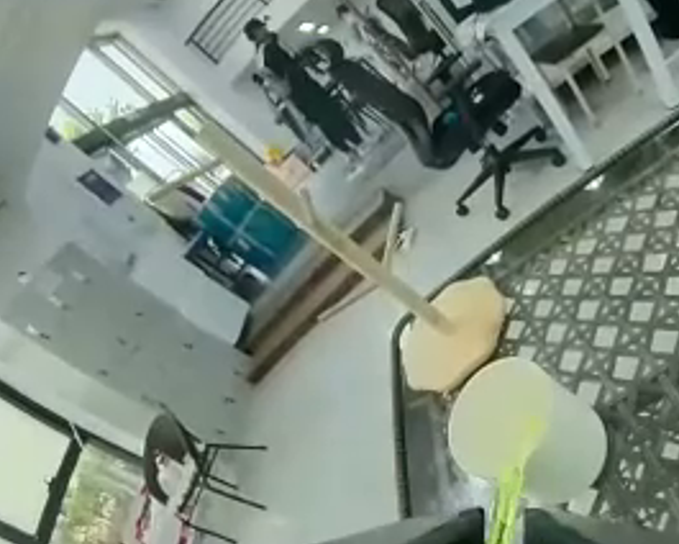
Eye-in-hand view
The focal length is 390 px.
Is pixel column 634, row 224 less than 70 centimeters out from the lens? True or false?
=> true
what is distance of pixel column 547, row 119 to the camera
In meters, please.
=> 1.854 meters, roughly.
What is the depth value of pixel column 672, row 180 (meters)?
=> I'd say 0.306 meters.
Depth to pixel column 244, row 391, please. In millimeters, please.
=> Approximately 3164 millimeters.
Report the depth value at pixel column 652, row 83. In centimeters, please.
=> Roughly 138.1 centimeters from the viewpoint.
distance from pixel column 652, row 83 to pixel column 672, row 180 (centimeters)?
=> It comes to 174.4 centimeters.
